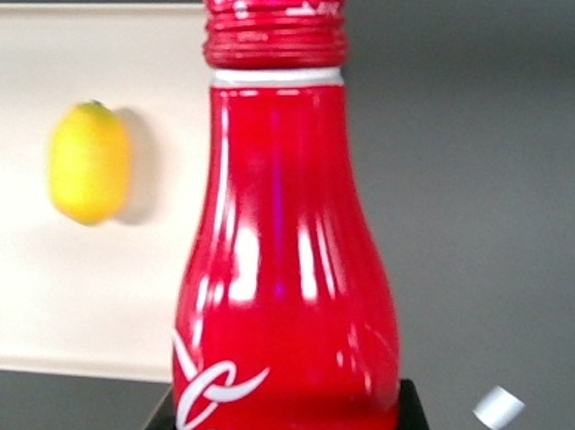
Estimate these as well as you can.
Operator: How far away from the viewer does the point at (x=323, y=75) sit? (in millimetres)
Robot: approximately 113 mm
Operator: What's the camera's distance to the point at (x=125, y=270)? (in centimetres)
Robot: approximately 42.2 cm
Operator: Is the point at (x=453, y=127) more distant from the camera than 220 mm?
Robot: yes
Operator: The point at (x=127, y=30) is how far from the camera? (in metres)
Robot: approximately 0.401 m
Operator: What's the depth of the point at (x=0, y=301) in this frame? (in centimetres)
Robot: approximately 44.1 cm
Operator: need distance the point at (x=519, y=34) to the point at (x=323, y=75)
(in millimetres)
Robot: approximately 303 mm
